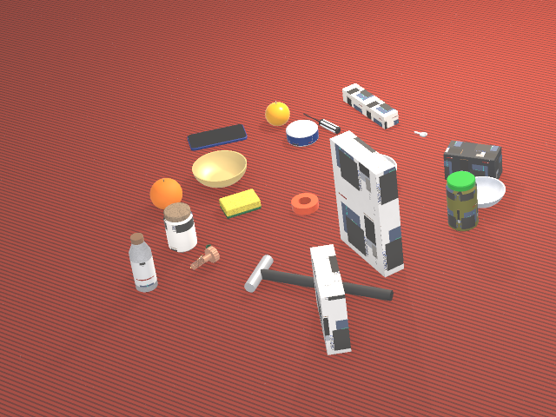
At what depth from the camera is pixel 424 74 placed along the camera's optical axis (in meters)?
4.157

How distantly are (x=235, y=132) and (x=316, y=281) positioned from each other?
89.2cm

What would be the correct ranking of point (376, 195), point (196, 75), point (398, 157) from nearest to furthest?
1. point (376, 195)
2. point (398, 157)
3. point (196, 75)

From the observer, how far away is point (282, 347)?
3.277 m

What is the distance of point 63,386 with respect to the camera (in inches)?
128.12

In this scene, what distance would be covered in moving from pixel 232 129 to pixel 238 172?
21.1cm

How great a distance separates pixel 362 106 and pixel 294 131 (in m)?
0.212

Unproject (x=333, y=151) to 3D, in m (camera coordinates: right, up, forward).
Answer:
(0.126, 0.130, 3.420)

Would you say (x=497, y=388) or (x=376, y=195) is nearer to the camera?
(x=497, y=388)

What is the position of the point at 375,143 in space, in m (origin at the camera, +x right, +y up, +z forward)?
(0.255, 0.169, 3.898)

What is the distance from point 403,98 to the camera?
406.4 cm

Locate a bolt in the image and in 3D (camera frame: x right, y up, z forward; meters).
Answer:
[208, 256], at (-0.165, -0.114, 3.537)

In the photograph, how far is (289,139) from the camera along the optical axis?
3.928m

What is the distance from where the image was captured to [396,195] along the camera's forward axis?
3332 mm

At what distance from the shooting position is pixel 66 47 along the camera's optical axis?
452.6 cm

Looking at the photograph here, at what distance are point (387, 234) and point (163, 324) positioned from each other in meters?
0.544

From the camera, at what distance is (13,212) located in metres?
3.829

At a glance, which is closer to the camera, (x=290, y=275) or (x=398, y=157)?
(x=290, y=275)

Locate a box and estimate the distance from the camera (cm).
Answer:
(367,202), 336.1 cm
